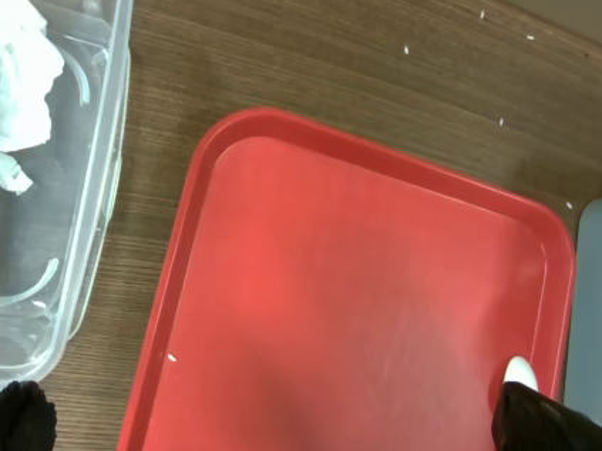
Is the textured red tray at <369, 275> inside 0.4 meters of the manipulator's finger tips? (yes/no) yes
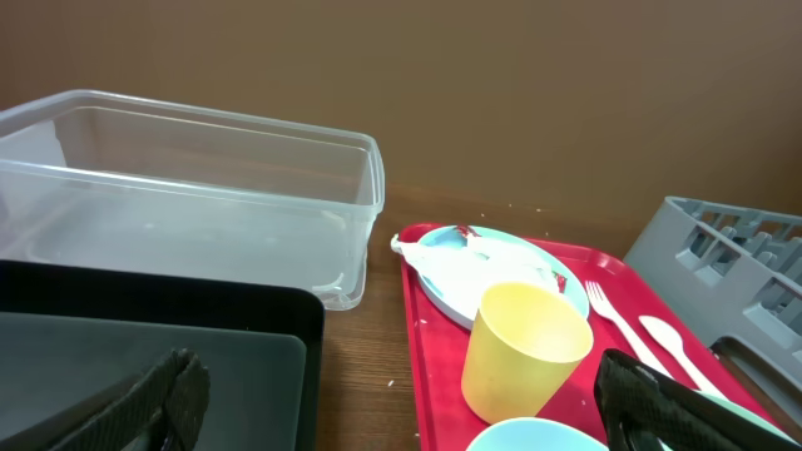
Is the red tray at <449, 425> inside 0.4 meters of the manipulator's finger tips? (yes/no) yes
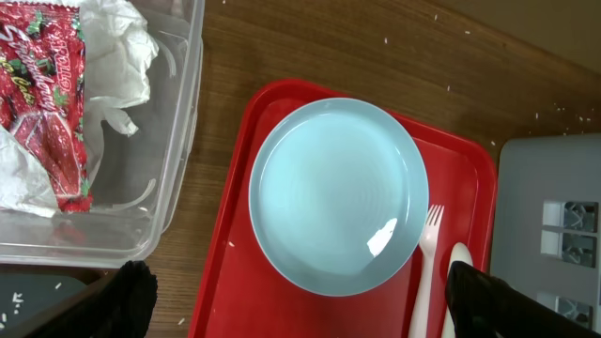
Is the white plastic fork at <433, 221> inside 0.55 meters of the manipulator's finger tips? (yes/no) yes
